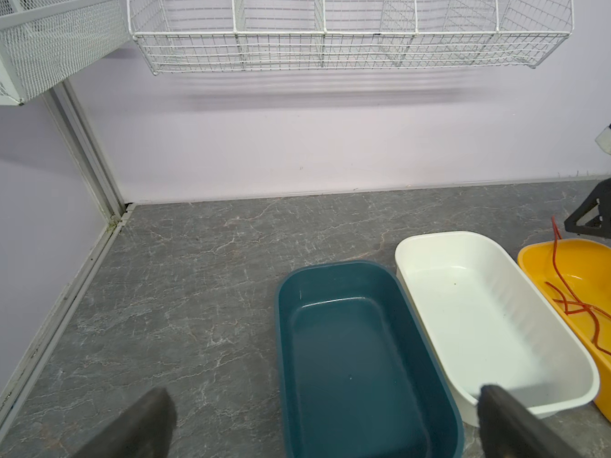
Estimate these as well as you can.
Prompt: Would turning the camera left reduce the error in centring the white tray at (x=500, y=335)?
Response: No.

Prompt: Does the right half of the photo contain more or less of the white tray at (x=500, y=335) than the left half?
Response: More.

